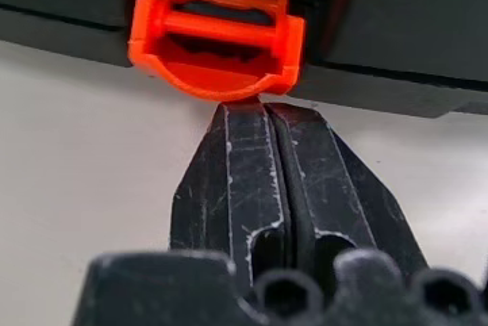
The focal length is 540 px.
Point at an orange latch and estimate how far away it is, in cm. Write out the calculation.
Location: (219, 60)
Edges: (133, 27), (301, 55)
Span in the image = sqrt((301 - 133)**2 + (55 - 27)**2) = 170 px
Real span ~ 2.6 cm
Distance = focal length * real span / span in the image = 540 * 2.6 / 170 = 8.3 cm
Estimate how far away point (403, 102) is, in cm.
10.4
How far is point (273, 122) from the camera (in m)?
0.09
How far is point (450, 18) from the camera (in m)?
0.08
